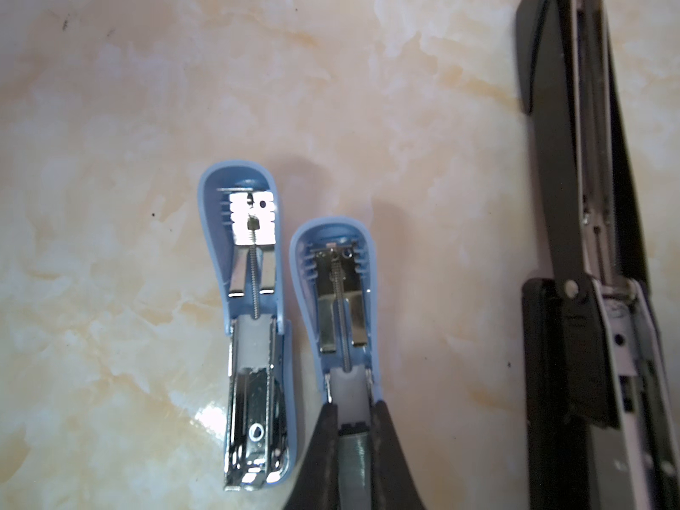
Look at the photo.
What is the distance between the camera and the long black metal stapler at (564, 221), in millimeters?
105
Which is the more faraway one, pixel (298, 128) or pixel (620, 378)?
pixel (298, 128)
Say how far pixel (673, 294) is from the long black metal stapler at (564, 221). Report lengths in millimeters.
65
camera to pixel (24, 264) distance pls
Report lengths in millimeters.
137
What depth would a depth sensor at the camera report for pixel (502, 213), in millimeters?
127
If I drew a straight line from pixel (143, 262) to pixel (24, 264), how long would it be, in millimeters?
55
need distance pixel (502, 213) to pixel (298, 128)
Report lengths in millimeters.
104
